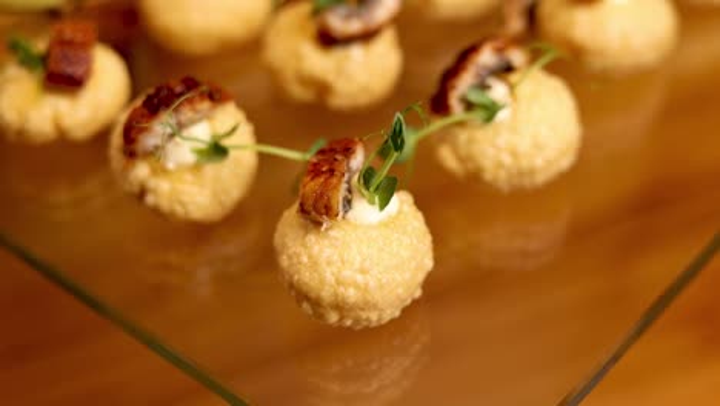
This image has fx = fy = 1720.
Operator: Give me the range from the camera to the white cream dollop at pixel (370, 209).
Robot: 37.7cm
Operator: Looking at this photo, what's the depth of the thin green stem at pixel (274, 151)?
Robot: 38.3cm
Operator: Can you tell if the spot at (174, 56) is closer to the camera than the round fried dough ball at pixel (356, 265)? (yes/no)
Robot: No
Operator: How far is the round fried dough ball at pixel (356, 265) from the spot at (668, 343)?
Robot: 9.4cm
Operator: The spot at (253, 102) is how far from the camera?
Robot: 45.5cm
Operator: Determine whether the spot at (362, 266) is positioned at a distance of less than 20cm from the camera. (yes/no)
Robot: No
